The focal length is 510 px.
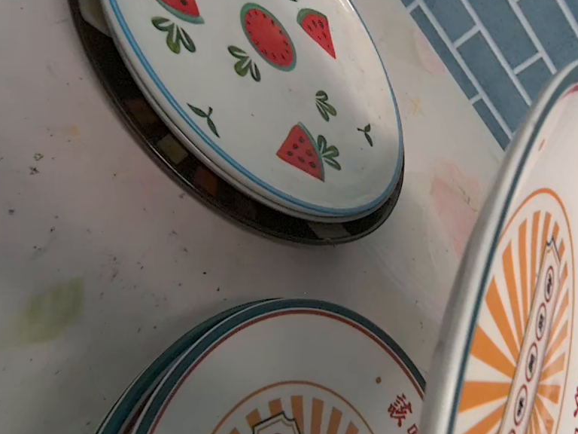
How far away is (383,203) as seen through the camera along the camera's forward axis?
1.063 ft

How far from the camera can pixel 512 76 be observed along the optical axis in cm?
54.7

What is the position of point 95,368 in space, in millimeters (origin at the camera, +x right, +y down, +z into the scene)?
(-71, 56, 220)

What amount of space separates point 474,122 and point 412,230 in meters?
0.220

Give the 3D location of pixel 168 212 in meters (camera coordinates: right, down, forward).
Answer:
(-0.054, -0.001, 0.266)

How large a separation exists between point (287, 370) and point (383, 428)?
0.065 m

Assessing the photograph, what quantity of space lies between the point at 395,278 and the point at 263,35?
169 millimetres

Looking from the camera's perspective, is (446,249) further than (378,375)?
Yes

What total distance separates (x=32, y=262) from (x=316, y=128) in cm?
15.9

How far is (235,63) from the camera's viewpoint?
288 millimetres

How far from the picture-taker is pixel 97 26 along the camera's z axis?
25.0 centimetres

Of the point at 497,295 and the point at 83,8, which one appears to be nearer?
the point at 497,295

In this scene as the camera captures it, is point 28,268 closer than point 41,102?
Yes

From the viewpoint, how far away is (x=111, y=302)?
234mm

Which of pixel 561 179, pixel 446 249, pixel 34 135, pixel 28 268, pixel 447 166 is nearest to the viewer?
pixel 561 179

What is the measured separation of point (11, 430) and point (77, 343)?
0.034 m

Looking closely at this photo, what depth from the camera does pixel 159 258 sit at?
254mm

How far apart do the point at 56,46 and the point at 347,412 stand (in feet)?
0.681

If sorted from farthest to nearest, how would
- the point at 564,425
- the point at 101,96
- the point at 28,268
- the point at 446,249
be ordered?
the point at 446,249
the point at 101,96
the point at 28,268
the point at 564,425

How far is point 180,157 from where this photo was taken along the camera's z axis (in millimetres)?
251

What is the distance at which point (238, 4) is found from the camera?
1.020ft

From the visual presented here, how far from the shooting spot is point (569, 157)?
14.6 centimetres

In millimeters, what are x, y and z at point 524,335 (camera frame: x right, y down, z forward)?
(71, 34, 139)
